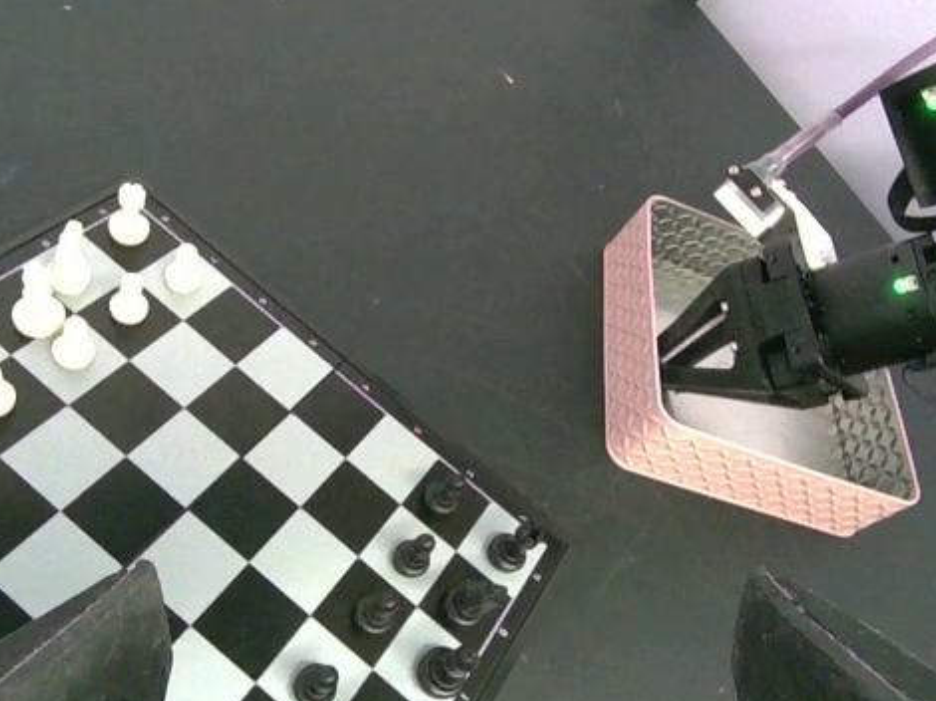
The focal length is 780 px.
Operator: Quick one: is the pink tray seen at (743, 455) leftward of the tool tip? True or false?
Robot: false
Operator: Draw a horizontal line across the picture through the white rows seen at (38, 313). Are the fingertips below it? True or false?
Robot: True.
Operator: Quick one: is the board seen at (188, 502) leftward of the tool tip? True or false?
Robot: true
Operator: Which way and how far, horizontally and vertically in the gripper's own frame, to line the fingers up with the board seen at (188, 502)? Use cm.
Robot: Go 10.6 cm left and 11.5 cm down.
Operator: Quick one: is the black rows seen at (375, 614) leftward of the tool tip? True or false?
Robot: true
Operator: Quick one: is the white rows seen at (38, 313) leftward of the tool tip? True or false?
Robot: true
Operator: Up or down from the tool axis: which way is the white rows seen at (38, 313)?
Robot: It's down.
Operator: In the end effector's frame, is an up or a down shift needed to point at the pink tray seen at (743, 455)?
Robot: It's down.
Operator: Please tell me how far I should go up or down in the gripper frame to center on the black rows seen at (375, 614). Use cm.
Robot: Go 14.9 cm down.
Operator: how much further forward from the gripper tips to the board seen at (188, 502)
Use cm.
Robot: Roughly 17.6 cm ahead of the tips.
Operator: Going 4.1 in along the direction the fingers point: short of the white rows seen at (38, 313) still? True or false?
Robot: true
